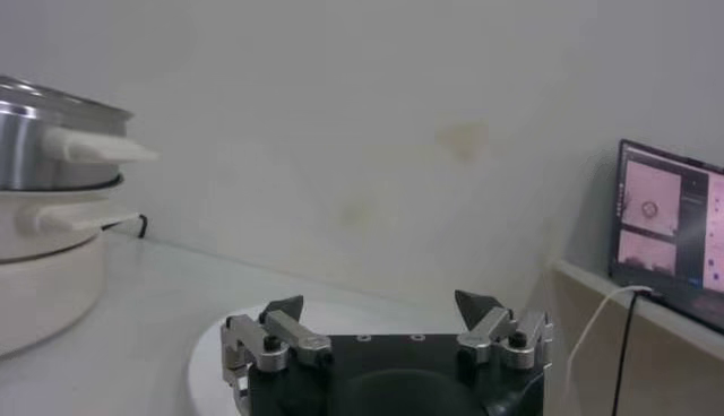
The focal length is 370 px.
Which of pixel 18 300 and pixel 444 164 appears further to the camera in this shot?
pixel 444 164

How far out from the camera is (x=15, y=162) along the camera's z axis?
26.7 cm

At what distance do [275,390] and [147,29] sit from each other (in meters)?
0.708

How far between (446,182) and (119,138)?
519 millimetres

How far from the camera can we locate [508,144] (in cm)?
69.7

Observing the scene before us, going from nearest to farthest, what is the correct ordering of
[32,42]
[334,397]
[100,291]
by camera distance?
[334,397] → [100,291] → [32,42]

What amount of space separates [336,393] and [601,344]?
0.773 meters

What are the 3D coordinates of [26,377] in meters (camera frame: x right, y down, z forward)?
(-0.276, 0.132, 0.302)

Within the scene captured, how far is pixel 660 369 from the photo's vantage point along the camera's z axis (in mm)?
750

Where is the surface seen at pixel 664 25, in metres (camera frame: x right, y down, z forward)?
(0.563, -0.355, 0.693)

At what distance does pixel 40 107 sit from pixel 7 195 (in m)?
0.069

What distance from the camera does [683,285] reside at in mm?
646

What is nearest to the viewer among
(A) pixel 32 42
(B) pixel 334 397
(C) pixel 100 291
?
(B) pixel 334 397

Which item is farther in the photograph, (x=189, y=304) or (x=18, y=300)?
(x=189, y=304)

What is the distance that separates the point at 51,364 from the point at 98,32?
56.1cm

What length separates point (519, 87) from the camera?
0.682m

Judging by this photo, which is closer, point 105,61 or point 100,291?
point 100,291

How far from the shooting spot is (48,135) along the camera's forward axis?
0.282 meters

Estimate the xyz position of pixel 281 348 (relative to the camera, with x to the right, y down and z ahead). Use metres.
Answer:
(-0.033, 0.054, 0.149)

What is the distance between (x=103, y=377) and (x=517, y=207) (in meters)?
0.675

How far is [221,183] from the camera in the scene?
65.4cm

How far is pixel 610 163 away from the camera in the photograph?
0.727 meters

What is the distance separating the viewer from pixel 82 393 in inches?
11.80
